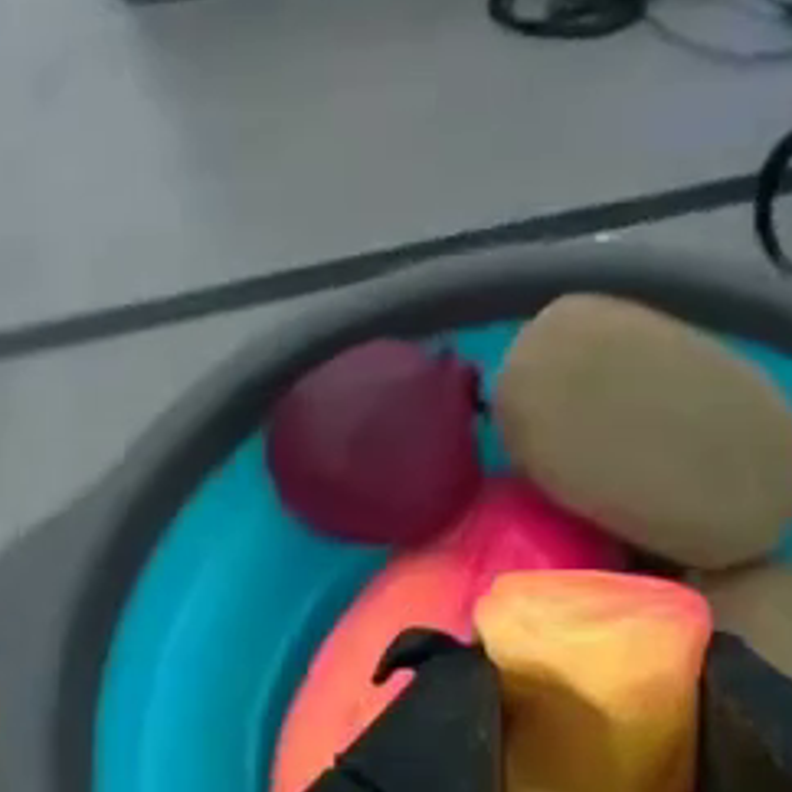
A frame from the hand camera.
**Question:** Seen from the camera, does reaching the dark red ball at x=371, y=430 from its left put the hand between the brown-green oval fruit at x=646, y=423 and the dark red ball?
**Answer:** no

**Question:** Does nudging the brown-green oval fruit at x=646, y=423 on its left side, as the camera sees it, move it farther or closer, relative to the dark red ball?
**Answer:** farther

